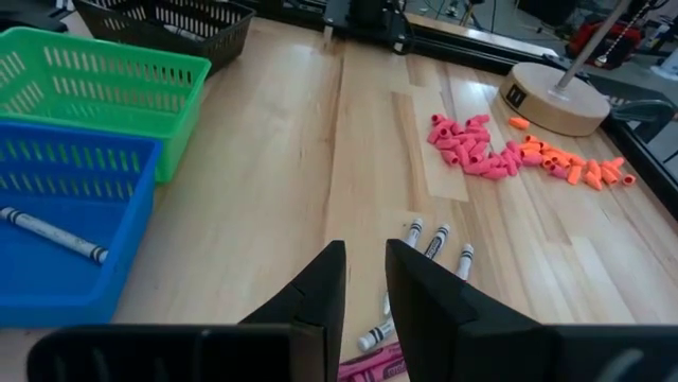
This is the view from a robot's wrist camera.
- Alignment to the green basket at x=78, y=83, two components please: lateral and vertical. (Unit: inches) Number only. Positive means right and up.
= (-9.4, 1.6)
- In which lateral direction, left or right, does the blue basket at x=76, y=173 sit relative to the gripper?
= left
- How much reach is still needed along the approach axis to get level with the green basket at x=78, y=83, in inches? Number only.
= 8.5
- Question for the scene: gripper goes 2 in ahead in its facing direction — is the blue basket at x=76, y=173 still beyond it? Yes or no?
= Yes.
